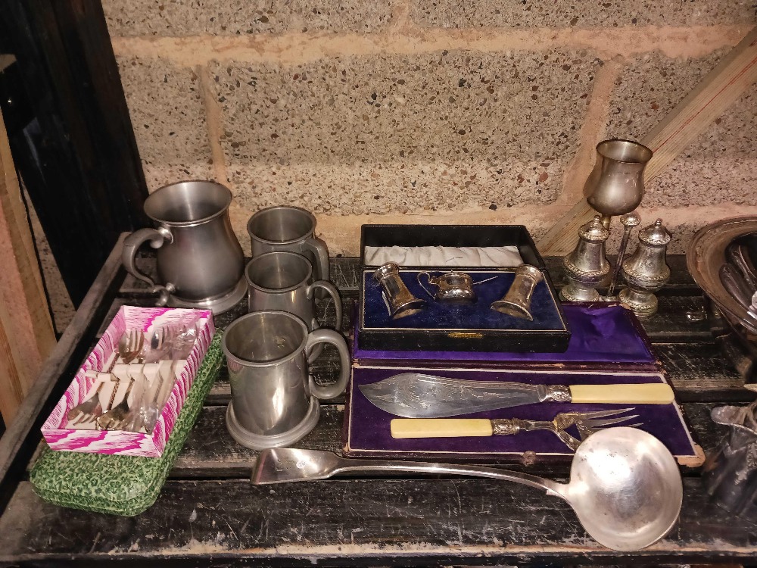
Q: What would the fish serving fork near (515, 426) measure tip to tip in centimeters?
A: About 22.8 cm
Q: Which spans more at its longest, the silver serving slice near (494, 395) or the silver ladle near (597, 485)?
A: The silver ladle
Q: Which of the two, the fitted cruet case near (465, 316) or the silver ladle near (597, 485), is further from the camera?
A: The fitted cruet case
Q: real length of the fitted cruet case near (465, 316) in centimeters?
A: About 20.9 cm
